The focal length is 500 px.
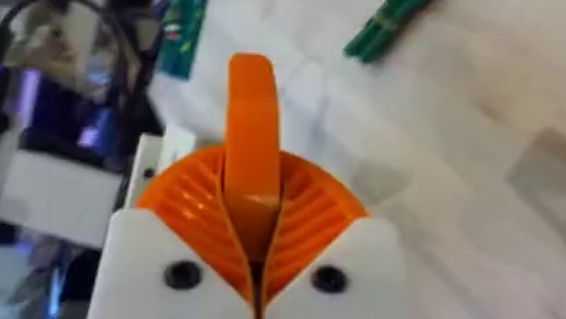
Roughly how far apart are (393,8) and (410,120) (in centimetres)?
9.1

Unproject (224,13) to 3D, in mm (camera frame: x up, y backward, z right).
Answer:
(220, -743, -88)

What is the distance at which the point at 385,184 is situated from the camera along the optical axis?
16.29 inches

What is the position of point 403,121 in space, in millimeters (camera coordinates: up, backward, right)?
(30, -408, 95)

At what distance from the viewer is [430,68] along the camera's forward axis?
39.3cm

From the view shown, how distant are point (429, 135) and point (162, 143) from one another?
0.645ft

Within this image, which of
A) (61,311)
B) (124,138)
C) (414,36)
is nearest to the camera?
(414,36)

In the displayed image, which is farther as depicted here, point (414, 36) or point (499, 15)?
point (414, 36)

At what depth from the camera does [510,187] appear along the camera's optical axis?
323 mm

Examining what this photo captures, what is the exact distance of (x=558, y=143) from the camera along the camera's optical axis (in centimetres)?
30.2

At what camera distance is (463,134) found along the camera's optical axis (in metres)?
0.358

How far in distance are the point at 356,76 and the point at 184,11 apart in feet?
1.655

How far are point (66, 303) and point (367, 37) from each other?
1.174ft

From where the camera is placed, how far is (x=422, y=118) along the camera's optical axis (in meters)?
0.392

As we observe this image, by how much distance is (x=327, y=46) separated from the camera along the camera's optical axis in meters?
0.508

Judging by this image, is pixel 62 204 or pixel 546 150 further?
pixel 62 204

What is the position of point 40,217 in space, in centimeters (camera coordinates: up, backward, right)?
(-4.4, -36.4, -18.1)

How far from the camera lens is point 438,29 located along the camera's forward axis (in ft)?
1.281

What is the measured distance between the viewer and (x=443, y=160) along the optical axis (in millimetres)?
370

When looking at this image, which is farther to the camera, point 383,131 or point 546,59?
point 383,131

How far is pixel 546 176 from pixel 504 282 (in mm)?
68

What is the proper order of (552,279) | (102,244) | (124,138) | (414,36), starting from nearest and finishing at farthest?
1. (552,279)
2. (102,244)
3. (414,36)
4. (124,138)

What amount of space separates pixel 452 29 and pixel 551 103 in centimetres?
10.1
